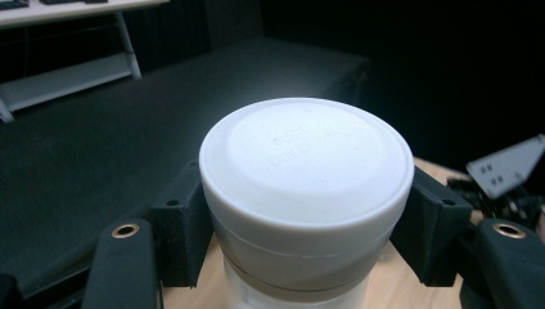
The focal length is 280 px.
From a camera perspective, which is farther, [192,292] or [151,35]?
[151,35]

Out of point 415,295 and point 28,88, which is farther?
point 28,88

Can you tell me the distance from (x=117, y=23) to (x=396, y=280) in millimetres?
2033

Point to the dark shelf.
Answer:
(129,148)

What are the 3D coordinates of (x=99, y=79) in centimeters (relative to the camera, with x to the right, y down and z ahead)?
(-112.3, -49.0, 179.8)

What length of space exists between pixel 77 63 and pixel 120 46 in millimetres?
288

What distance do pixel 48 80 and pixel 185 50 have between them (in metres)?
1.053

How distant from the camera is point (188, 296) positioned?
0.330 metres

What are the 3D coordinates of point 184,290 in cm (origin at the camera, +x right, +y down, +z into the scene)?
(-10.6, 16.3, 33.4)

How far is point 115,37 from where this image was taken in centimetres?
186.6

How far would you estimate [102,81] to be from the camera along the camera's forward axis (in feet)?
5.953

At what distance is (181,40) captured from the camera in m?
2.309

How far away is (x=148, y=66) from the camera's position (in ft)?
7.205

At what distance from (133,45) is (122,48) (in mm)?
142

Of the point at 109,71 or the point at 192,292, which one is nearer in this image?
the point at 192,292

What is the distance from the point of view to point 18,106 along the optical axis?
5.038 feet

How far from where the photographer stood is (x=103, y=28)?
180.1 centimetres

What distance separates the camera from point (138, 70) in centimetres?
191.5

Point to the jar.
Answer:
(306, 193)
